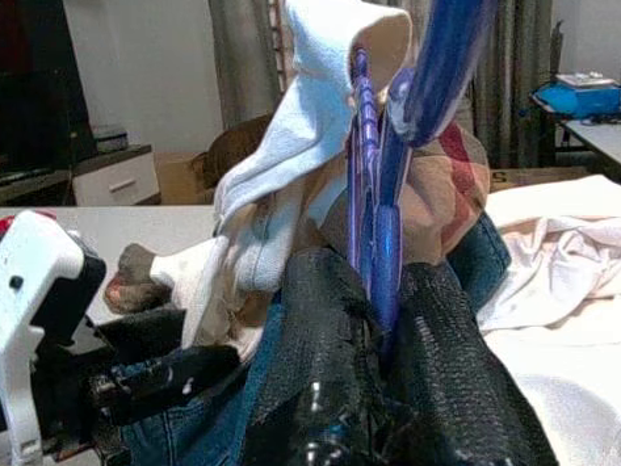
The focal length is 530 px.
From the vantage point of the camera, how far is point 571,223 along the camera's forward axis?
0.33 metres

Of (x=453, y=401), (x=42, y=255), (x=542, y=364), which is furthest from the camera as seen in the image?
(x=542, y=364)

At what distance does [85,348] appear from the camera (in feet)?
0.78

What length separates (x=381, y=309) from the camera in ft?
0.26

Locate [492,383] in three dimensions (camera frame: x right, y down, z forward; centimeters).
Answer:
(2.2, 1.8, 6.3)

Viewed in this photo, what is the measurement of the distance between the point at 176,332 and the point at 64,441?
8.1 cm

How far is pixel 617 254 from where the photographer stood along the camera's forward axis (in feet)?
1.08

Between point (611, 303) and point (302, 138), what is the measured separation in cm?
21.0

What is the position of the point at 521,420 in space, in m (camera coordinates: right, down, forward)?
(0.024, 0.021, 0.060)

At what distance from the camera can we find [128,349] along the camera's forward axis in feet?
0.93

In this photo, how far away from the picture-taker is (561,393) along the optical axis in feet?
0.79

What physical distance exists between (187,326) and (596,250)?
0.826 ft

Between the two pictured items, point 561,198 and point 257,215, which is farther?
point 561,198

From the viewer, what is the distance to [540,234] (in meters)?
0.33

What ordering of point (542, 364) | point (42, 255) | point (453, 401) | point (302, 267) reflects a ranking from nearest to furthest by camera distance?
point (453, 401) < point (302, 267) < point (42, 255) < point (542, 364)

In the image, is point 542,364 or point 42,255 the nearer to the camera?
point 42,255

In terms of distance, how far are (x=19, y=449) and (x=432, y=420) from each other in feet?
0.70

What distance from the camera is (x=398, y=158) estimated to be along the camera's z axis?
0.08 metres

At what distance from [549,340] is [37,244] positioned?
252mm

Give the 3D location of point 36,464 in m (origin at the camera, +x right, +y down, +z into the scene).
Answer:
(-0.113, 0.095, 0.223)

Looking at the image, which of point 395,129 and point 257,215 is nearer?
point 395,129

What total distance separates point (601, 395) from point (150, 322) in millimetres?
230

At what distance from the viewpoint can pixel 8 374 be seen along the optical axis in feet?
0.68
